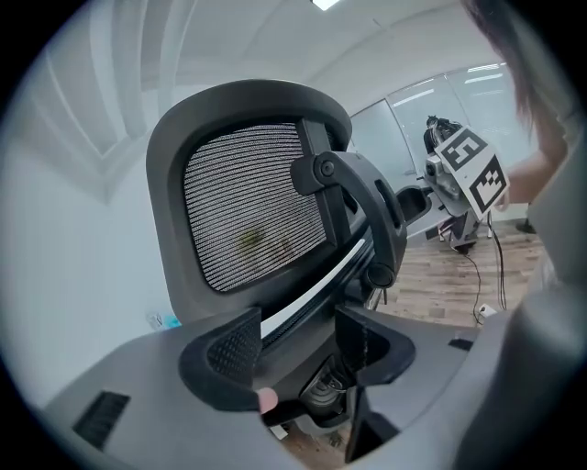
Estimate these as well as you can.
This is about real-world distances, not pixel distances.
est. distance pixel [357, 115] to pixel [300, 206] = 2987 millimetres
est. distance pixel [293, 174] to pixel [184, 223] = 90 millimetres
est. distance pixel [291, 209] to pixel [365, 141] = 2799 millimetres
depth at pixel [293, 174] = 109 millimetres
